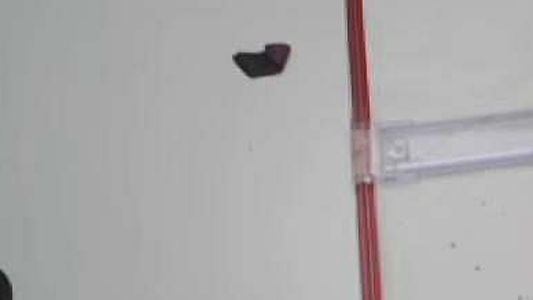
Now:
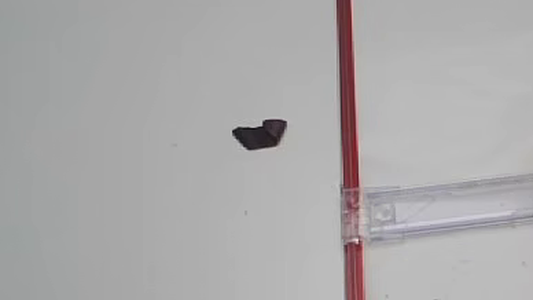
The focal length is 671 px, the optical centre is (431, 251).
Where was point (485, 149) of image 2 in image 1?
[504, 78]
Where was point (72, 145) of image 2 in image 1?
[61, 73]
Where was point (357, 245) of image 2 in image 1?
[369, 185]
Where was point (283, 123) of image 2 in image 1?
[287, 48]
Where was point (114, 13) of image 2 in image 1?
out of view
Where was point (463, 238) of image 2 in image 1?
[481, 178]
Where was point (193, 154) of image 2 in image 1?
[190, 84]
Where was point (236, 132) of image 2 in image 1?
[237, 58]
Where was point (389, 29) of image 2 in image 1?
out of view
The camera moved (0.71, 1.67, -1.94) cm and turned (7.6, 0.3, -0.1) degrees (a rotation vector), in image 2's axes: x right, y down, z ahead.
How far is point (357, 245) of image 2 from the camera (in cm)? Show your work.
Match in image 1: (369, 185)
Lens distortion: small
Without the rotation = (369, 185) rotated by (-7.6, -0.3, 0.1) degrees = (366, 274)
Disparity in y = 274 - 245 = 29 px
Pixels from centre = 274 - 251 = 23 px
Depth = (focal length * move down - pixels from centre * move ahead) / disparity = (671 * 1.67 - 23 * (-1.94)) / 29 = (1120.57 - (-44.62)) / 29 = 1165.19 / 29 = 40.2 cm
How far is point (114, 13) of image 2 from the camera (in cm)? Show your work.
Match in image 1: out of view, so can't triangulate
Depth by eye ≈ 53.9 cm
